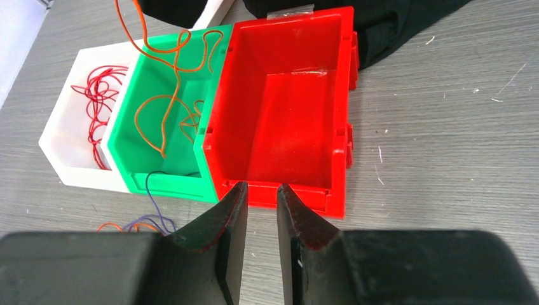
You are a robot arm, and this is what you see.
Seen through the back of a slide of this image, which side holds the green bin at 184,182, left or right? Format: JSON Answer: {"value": "right"}
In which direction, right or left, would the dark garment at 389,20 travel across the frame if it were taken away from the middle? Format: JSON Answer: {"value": "right"}
